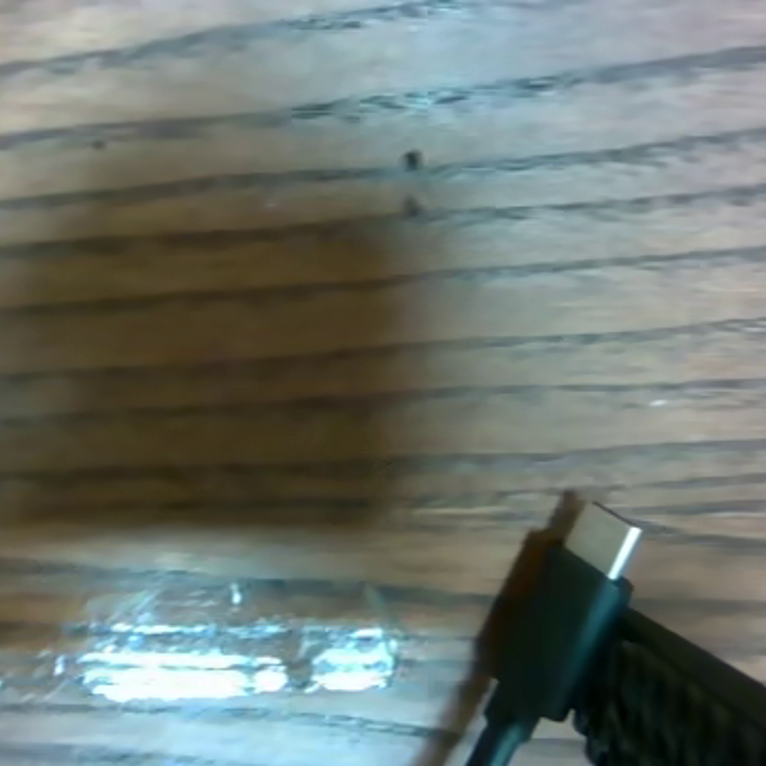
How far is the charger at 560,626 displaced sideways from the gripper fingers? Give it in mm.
Best guess: 37 mm right.

